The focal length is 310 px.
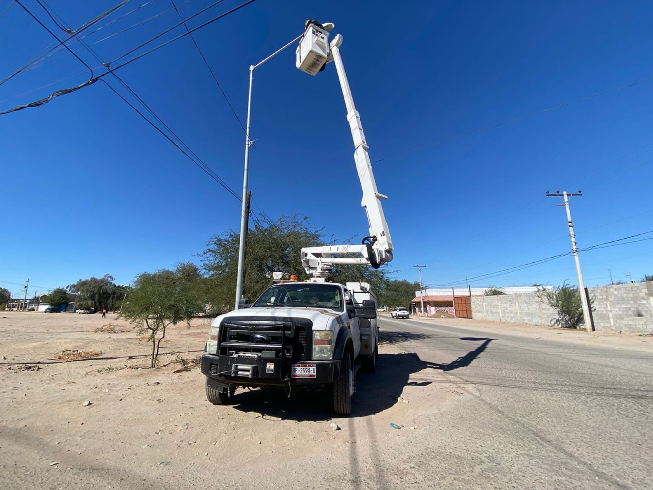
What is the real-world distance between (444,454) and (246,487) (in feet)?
6.71

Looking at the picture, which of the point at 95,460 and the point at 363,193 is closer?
the point at 95,460

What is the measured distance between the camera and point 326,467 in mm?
3119

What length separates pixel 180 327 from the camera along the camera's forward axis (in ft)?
81.8

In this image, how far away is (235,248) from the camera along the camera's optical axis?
15319 millimetres

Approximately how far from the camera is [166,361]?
878cm

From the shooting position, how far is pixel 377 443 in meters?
3.68

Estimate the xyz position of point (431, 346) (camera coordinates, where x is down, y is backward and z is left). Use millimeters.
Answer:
(4305, -13664, -4393)

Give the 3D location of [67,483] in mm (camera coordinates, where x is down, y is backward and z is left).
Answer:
(2045, -2640, 2235)

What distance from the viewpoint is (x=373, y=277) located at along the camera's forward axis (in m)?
16.9

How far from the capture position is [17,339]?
487 inches

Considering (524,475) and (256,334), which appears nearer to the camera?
(524,475)

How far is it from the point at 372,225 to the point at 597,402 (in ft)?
16.8

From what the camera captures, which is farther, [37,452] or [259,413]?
[259,413]

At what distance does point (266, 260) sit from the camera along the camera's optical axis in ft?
48.7

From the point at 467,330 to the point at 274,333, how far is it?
25.7 metres

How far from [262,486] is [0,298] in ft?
335

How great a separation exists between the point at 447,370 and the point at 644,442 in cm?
461

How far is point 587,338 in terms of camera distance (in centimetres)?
1943

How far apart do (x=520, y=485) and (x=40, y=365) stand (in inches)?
390

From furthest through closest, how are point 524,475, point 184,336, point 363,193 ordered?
1. point 184,336
2. point 363,193
3. point 524,475

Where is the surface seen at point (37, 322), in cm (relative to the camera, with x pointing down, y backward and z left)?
(669, -2598, 2512)

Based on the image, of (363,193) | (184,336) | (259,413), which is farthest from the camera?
(184,336)
